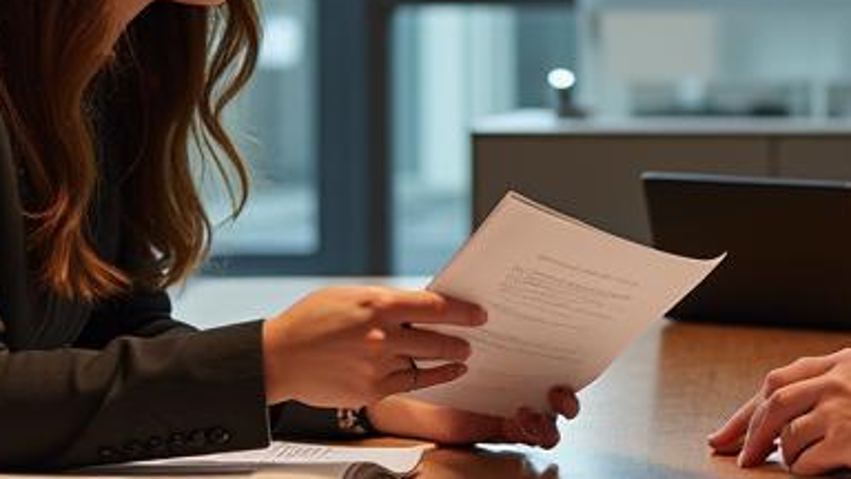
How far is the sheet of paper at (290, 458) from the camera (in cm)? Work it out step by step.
Edge pixels: (117, 467), (412, 473)
Physical span ~ 21.3 cm
Span in pixels = sqrt((412 - 117)**2 + (473 - 467)**2) = 295 px
Focal length ~ 2690 px
Distance from the camera = focal length * physical span / span in pixels = 2690 * 21.3 / 295 = 194.2 cm
